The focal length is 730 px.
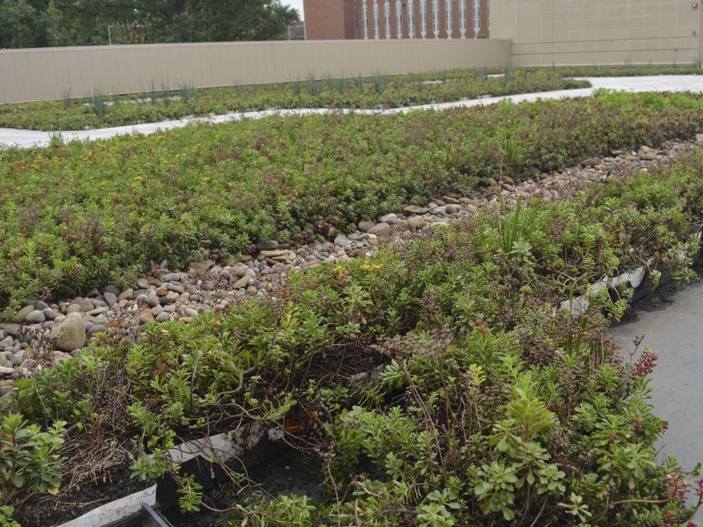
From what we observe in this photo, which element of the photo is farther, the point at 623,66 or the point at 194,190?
the point at 623,66

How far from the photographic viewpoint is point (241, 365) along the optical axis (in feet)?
9.66

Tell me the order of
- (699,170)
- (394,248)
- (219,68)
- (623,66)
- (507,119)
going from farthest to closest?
1. (623,66)
2. (219,68)
3. (507,119)
4. (699,170)
5. (394,248)

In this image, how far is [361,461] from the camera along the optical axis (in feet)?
9.42

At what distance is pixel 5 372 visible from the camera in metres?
3.75

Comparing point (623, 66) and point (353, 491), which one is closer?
point (353, 491)

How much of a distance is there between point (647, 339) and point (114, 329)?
9.71 feet

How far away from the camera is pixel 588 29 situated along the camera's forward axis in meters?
32.3

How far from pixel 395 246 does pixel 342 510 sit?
199 centimetres

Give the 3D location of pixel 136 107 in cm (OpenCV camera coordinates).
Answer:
(-439, -319, 1488)

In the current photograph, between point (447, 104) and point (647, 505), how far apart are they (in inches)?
535

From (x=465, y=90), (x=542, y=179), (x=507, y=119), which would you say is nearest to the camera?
(x=542, y=179)

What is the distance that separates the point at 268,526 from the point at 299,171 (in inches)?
179

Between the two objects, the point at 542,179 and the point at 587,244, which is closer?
the point at 587,244

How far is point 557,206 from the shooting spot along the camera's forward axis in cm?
490

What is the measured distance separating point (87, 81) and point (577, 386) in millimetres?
20987

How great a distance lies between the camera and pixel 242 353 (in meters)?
2.99

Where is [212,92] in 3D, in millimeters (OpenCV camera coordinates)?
(-3769, -4649, 19733)

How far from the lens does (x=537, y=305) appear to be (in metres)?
3.58

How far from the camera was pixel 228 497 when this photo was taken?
2896mm

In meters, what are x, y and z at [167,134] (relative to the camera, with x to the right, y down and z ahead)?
(-2.45, -1.72, 9.69)

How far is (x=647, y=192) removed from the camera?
5.19 metres

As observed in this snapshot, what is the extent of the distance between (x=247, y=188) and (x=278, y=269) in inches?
47.7
